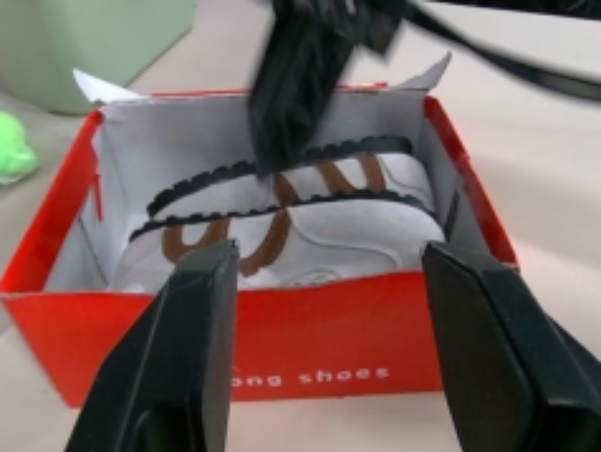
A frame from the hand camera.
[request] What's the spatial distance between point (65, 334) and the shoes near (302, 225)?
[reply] 4 inches
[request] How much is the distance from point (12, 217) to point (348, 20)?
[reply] I'd say 10 inches.
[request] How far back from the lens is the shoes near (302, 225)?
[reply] Maybe 8 inches.
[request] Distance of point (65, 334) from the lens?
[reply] Looks like 7 inches.
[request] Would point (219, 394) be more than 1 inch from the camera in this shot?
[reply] yes
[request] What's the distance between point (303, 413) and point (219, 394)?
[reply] Straight line: 6 inches.
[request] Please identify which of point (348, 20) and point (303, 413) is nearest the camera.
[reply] The nearer one is point (348, 20).
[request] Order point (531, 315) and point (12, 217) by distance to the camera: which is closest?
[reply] Point (531, 315), I think.
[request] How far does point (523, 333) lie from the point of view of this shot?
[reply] The depth is 3 inches.
